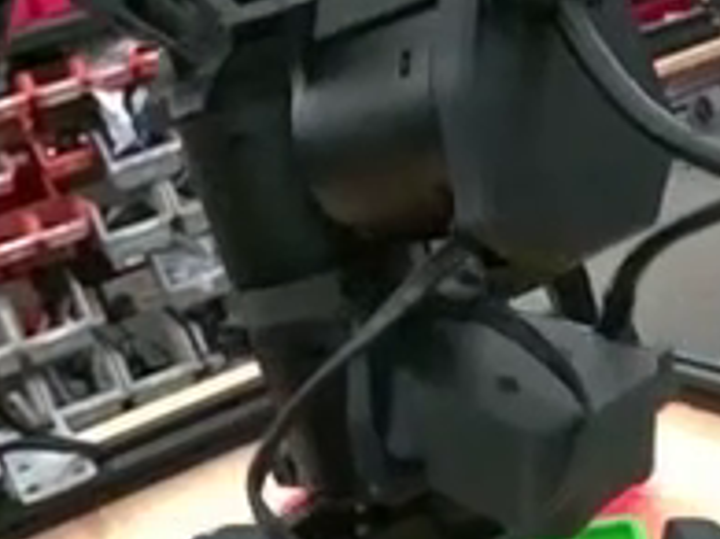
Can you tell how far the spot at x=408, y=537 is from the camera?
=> ~31.9 cm
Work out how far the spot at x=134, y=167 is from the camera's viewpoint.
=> ~228.4 cm
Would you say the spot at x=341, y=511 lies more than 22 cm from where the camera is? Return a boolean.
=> true
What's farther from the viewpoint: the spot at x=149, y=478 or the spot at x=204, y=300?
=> the spot at x=204, y=300
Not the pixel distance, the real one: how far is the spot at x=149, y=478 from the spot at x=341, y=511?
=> ~46.0 cm
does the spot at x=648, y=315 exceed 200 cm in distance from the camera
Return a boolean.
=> true
